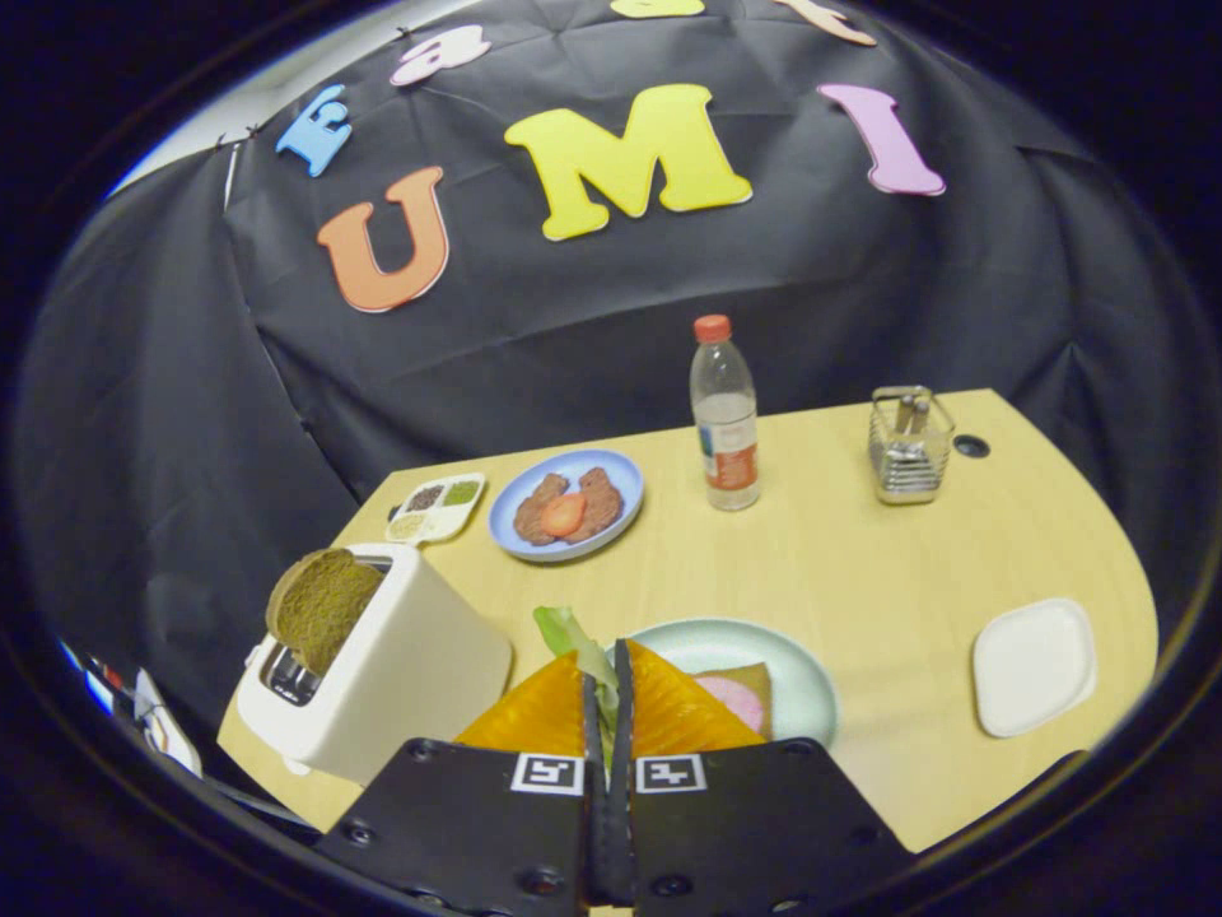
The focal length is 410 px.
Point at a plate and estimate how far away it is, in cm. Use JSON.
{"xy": [573, 462], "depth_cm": 59.5}
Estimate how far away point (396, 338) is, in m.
0.713
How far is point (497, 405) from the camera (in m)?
0.790
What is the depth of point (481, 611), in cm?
39.6
